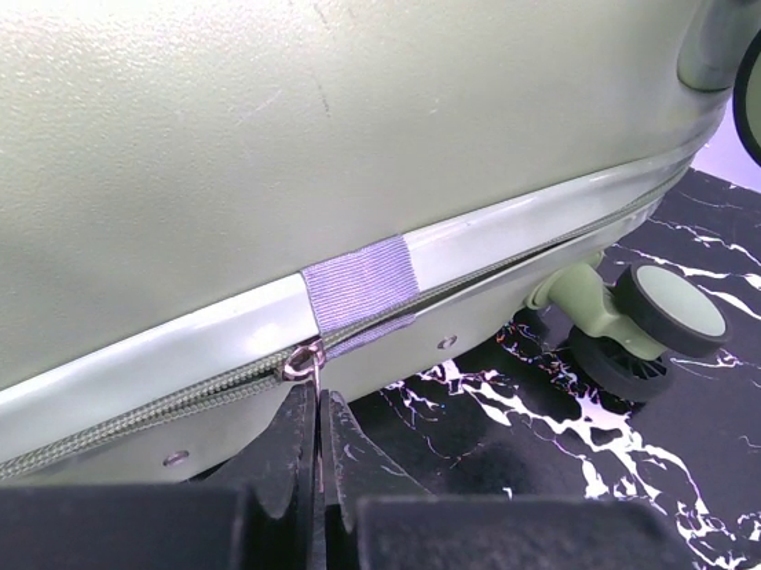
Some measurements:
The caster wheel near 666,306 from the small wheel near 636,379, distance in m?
0.044 m
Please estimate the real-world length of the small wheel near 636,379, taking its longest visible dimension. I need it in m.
0.050 m
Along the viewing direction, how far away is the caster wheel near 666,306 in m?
0.238 m
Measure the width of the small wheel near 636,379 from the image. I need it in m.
0.023 m
